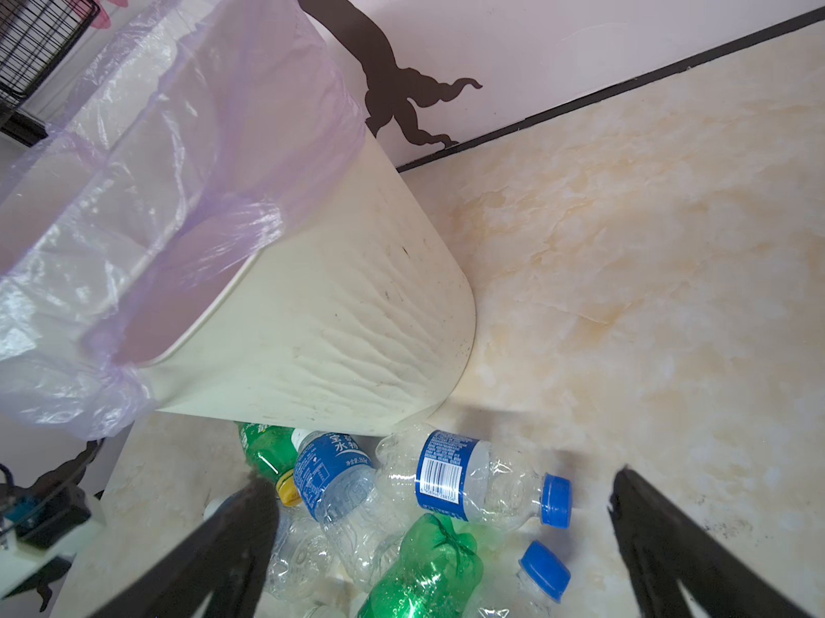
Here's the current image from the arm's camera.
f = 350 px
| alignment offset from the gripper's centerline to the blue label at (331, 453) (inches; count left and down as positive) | [3.9, 7.1] |
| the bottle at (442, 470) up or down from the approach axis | down |
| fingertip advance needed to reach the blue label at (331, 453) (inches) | 6.5 |
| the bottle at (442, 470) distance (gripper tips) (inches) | 7.4 |
